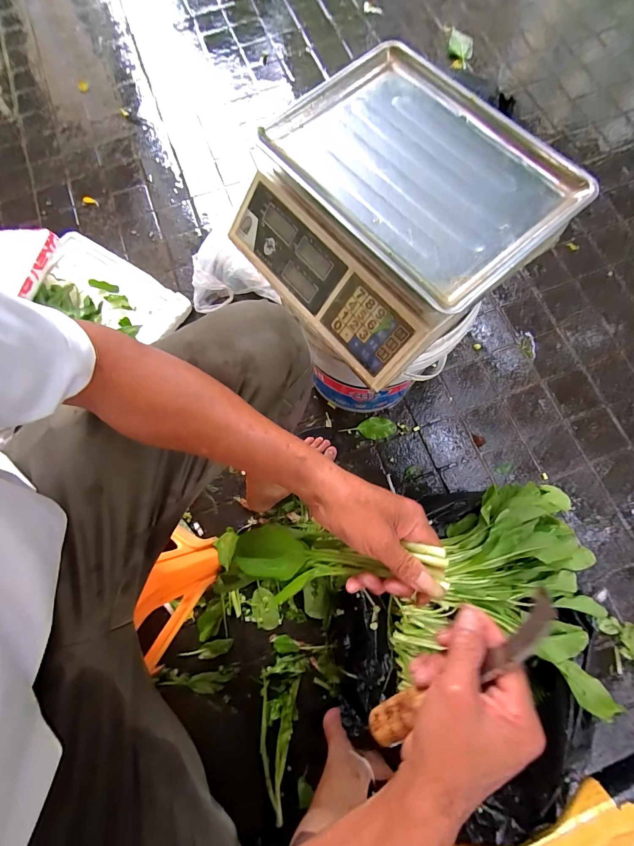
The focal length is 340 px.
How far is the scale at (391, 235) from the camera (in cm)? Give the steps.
Endpoints: (289, 310), (513, 122)
Physical size ≈ 37.0 cm
Size in pixels = √((513 − 289)² + (310 − 122)²) = 292 px
Distance from the camera = focal length × physical size ÷ size in pixels = 340 × 37.0 ÷ 292 = 43.1 cm
